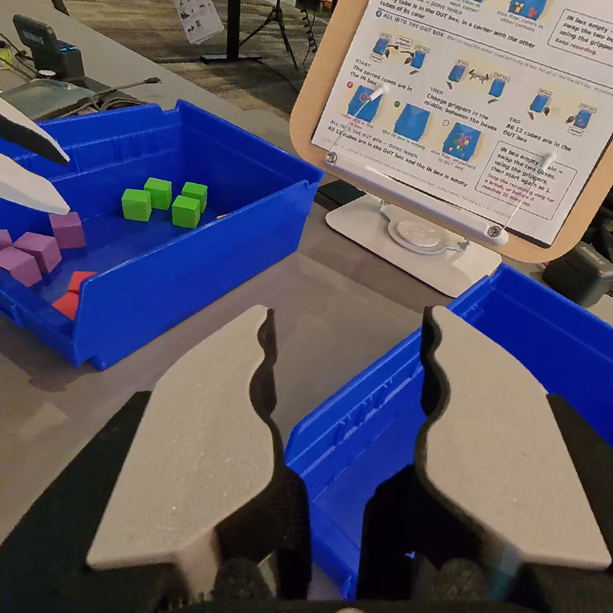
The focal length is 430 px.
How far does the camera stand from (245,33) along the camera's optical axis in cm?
442.2

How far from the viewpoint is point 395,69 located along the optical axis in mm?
472

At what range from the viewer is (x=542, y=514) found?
0.06 m

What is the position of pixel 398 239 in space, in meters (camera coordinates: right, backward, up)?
(0.129, -0.582, 0.088)

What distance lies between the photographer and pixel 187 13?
3.40m

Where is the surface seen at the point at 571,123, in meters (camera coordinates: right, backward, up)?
(0.261, -0.409, 0.176)

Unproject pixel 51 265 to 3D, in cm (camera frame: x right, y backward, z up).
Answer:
(-23.3, -43.7, 3.5)

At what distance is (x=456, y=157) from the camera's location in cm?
44.8

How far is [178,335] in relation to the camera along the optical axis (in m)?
0.40

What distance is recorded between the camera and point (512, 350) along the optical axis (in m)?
0.41

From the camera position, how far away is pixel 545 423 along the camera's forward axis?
0.258 feet

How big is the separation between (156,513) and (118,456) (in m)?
0.02

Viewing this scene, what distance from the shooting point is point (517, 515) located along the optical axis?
6.2 cm
